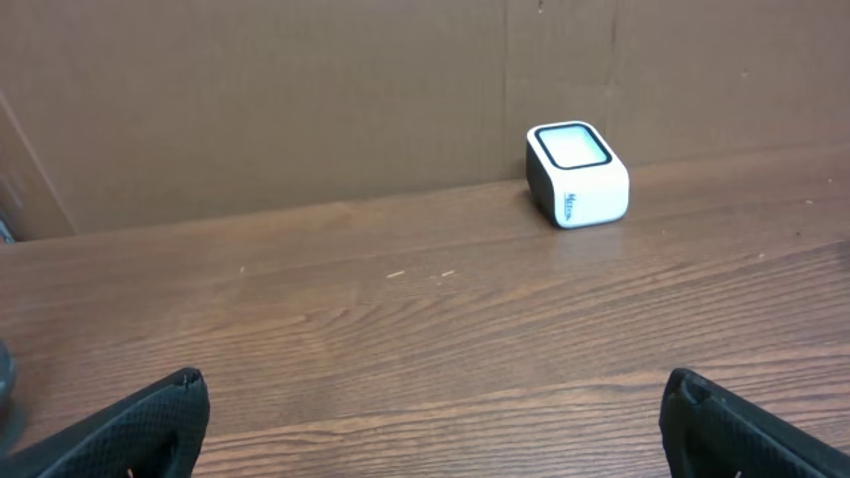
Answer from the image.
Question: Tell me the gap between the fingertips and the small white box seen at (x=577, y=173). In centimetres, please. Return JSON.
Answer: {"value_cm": 43.2}

